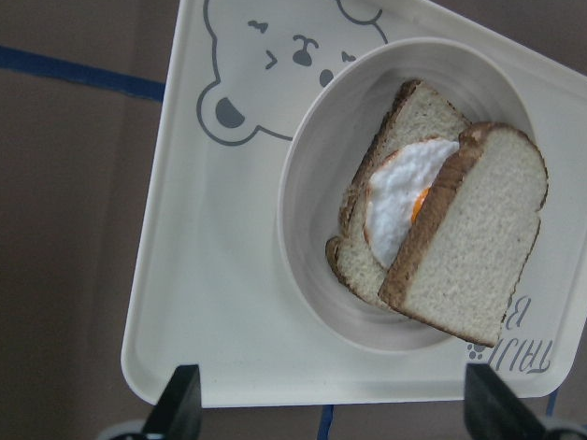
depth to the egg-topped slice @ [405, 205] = 9.9 inches
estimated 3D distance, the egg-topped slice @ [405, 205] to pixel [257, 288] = 4.0 inches
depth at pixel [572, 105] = 13.2 inches
